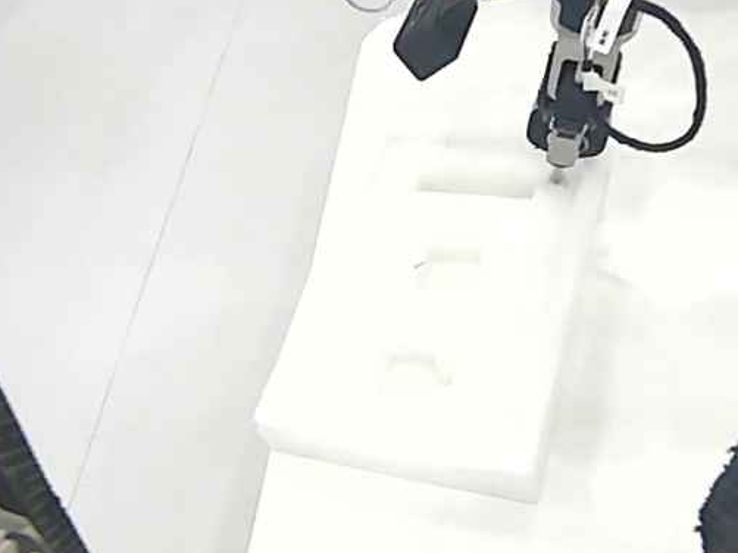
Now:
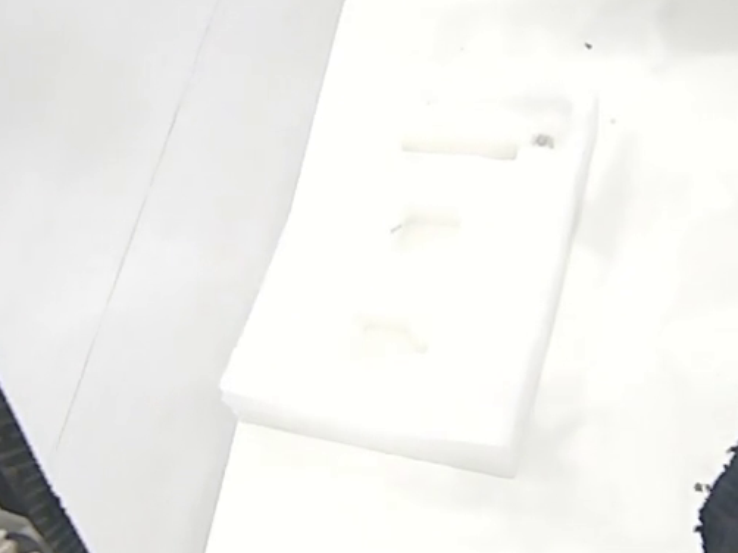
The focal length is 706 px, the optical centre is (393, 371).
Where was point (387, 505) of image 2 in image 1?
[415, 530]
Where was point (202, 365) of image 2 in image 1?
[222, 389]
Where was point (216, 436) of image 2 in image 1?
[237, 458]
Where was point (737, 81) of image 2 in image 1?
out of view
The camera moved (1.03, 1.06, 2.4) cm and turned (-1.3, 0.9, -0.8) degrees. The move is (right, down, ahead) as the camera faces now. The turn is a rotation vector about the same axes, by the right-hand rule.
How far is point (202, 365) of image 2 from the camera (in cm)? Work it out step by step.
Same point in image 1: (222, 389)
Lens distortion: small
Corrected for the turn = (222, 389) rotated by (1.3, -0.9, 0.8) degrees = (210, 371)
Shift in x = 210 - 202 = 8 px, too small to triangulate
Depth: about 127.8 cm
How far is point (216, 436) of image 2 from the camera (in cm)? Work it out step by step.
Same point in image 1: (237, 458)
Lens distortion: small
Corrected for the turn = (237, 458) rotated by (1.3, -0.9, 0.8) degrees = (225, 440)
Shift in x = 225 - 216 = 9 px, too small to triangulate
Depth: about 120.4 cm
